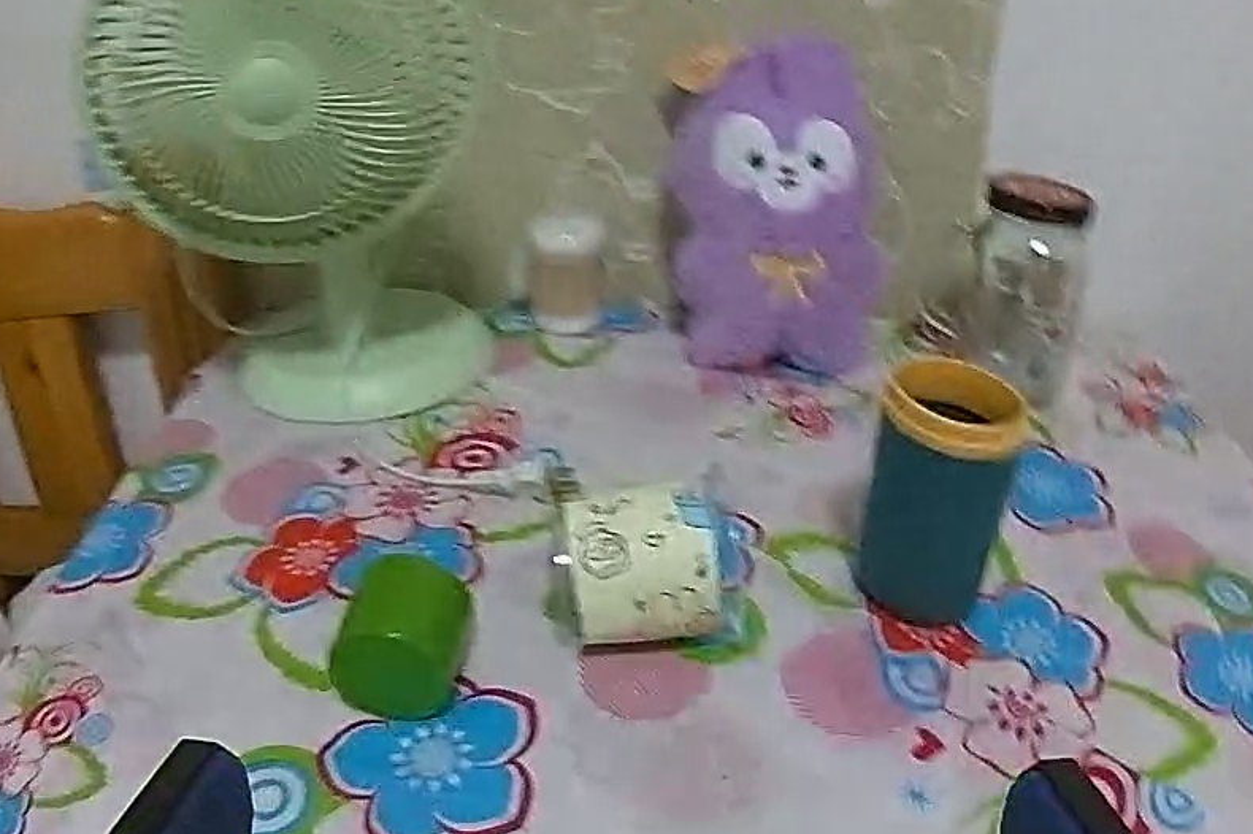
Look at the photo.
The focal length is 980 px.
Assuming the axes x right, y down, z forward, what is the location of the green fan in centimetres relative to the camera? -> (-16.6, -21.0, 42.1)
Tell me the coordinates of the purple plush in the camera's frame of reference, where the axes are x right, y down, z forward, in centimetres. -> (9.7, -21.1, 59.1)
